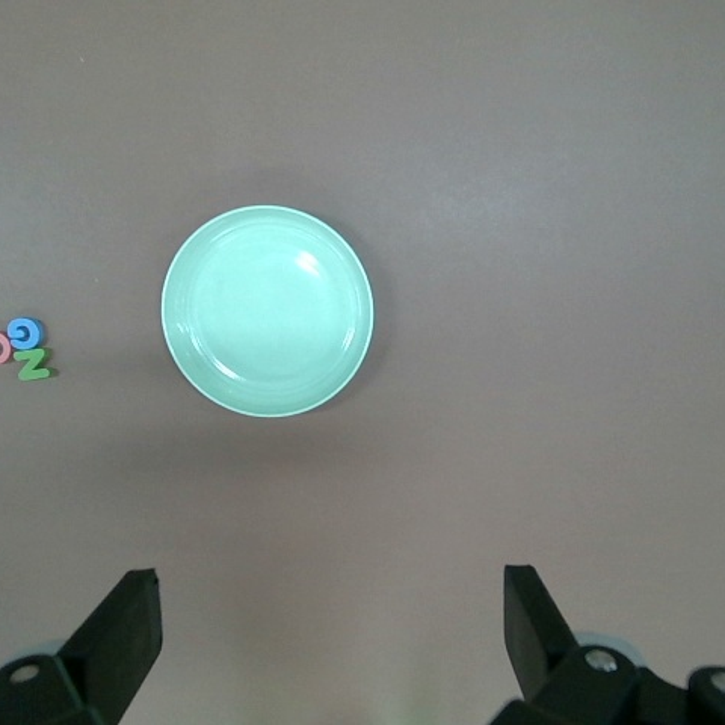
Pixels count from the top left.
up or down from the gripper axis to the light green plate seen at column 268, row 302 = up
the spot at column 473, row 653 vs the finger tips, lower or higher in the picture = lower
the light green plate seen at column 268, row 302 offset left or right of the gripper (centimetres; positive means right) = -8.4
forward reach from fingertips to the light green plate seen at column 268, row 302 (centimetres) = 41.3
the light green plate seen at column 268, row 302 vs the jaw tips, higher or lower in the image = higher
